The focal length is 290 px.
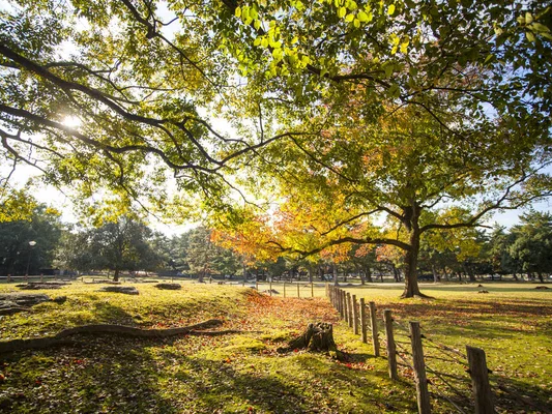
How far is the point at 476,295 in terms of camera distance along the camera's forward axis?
26.3 metres

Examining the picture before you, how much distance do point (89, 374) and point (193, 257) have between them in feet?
193

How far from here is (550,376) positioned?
6.65m

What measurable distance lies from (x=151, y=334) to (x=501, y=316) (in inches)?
639

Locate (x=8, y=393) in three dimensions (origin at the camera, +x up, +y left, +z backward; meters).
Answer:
(-3.52, 5.04, -5.30)

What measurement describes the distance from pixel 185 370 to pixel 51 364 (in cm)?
308

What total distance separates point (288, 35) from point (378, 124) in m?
5.74

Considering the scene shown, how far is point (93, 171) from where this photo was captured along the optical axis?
564 inches

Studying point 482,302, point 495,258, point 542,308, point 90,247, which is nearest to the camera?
point 542,308

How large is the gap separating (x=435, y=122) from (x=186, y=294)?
1569 centimetres

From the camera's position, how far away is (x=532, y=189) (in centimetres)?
1939

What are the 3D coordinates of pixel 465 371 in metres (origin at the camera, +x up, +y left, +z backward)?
(-3.86, -4.45, -6.92)

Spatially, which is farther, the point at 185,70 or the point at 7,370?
the point at 185,70

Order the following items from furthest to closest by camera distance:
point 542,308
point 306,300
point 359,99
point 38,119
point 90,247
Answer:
point 90,247, point 306,300, point 542,308, point 359,99, point 38,119

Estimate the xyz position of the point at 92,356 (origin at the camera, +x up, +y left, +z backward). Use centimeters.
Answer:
(-396, 485, -750)

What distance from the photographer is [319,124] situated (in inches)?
425

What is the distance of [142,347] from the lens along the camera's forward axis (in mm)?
8820

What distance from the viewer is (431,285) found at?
49498mm

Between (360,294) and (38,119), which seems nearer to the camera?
(38,119)

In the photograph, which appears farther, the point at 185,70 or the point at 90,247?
the point at 90,247

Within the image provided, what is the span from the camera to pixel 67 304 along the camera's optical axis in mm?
10779

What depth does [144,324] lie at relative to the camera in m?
11.1

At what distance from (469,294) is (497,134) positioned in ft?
83.5
